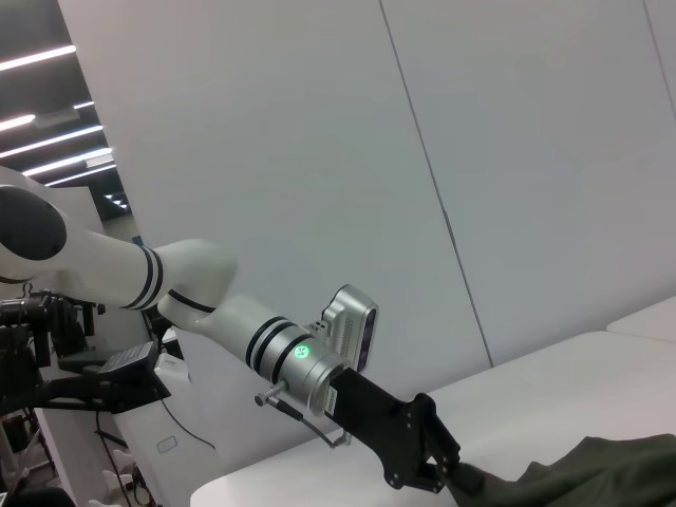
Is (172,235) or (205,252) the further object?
(172,235)

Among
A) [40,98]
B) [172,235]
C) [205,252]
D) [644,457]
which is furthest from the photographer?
[40,98]

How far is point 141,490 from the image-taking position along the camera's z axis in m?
1.970

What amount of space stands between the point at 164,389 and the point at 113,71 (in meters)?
1.011

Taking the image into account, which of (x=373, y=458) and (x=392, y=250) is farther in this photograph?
(x=392, y=250)

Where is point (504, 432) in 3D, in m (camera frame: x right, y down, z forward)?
(0.166, 0.183, 0.668)

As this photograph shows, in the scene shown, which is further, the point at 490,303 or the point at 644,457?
the point at 490,303

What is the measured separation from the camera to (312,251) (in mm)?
860

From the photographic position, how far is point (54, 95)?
486.4 centimetres

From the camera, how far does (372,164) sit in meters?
0.878

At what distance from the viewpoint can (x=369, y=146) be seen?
2.877 ft

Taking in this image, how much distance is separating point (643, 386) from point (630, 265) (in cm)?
34.0

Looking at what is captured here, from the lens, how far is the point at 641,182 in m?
0.968

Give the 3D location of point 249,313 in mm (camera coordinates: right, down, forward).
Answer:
(-84, 50, 566)

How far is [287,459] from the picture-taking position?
794mm

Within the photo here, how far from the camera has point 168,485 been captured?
63.39 inches

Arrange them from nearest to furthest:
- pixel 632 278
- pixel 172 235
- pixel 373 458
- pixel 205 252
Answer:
1. pixel 205 252
2. pixel 373 458
3. pixel 172 235
4. pixel 632 278

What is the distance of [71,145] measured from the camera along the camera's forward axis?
509.3 cm

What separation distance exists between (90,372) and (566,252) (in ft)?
4.273

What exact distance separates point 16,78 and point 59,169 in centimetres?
80.4

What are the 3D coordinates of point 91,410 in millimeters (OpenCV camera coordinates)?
(-623, 379, 1589)

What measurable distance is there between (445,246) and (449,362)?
0.540ft

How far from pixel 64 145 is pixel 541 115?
4.883 metres
